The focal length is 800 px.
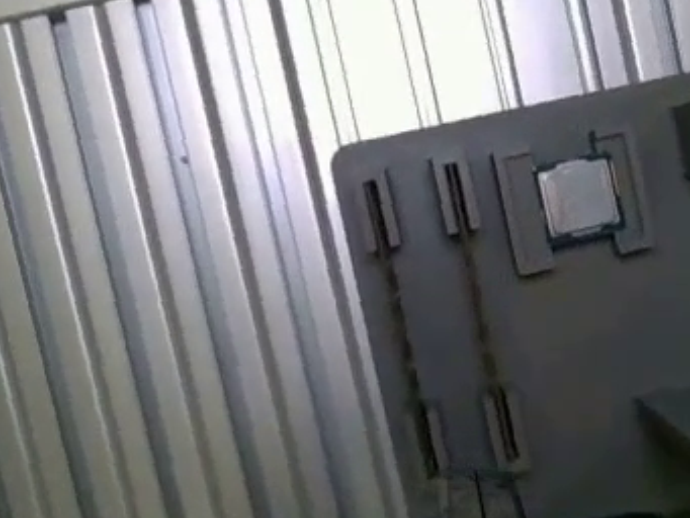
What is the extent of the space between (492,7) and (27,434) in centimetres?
29.7

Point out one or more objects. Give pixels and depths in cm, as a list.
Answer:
- ram (401,326): 37.0 cm
- gray holder (579,357): 36.6 cm

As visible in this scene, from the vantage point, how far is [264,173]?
0.378 m

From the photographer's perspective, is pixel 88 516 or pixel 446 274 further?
pixel 88 516

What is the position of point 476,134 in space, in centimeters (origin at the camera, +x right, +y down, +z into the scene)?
(6.0, -5.7, 36.2)

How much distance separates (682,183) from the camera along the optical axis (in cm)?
35.8

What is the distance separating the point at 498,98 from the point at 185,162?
0.491 feet

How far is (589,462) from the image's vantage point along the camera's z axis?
0.368 meters

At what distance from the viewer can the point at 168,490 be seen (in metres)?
0.389

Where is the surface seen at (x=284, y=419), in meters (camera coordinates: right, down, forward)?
(-0.028, 0.076, 0.384)

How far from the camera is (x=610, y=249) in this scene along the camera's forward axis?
0.361 m

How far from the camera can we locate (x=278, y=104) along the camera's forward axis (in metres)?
0.375

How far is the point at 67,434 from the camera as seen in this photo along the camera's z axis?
15.41 inches

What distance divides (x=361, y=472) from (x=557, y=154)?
0.574 ft

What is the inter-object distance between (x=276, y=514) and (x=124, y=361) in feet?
0.335

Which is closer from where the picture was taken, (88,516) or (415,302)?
(415,302)

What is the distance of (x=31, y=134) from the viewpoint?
1.253 ft
